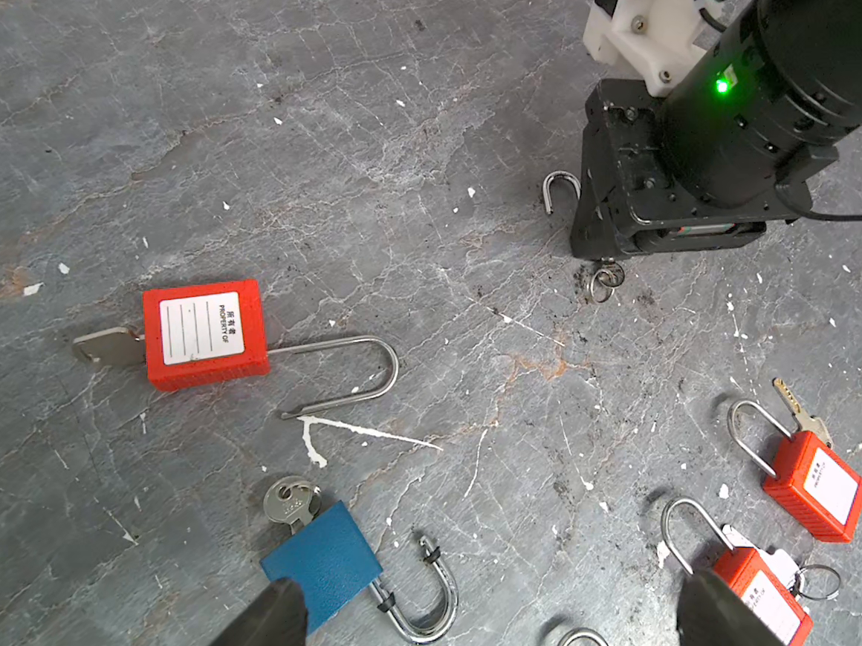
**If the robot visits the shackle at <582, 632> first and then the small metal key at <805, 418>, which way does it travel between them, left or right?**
right

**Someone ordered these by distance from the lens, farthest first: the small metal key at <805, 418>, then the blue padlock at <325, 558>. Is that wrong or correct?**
correct

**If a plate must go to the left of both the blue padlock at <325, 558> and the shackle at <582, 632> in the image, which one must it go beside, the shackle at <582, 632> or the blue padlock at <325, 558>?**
the blue padlock

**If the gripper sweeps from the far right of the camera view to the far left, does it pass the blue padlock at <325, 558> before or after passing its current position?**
after

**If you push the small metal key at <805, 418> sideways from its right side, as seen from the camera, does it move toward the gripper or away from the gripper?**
toward the gripper

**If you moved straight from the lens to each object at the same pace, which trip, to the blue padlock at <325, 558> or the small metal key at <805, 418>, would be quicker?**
the blue padlock

